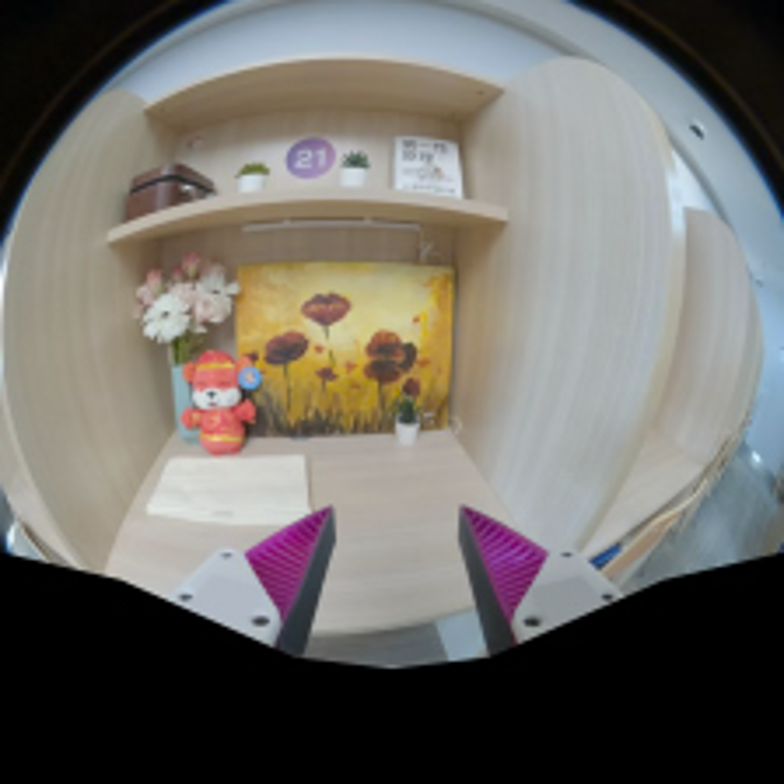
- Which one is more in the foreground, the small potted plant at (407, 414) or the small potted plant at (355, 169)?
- the small potted plant at (355, 169)
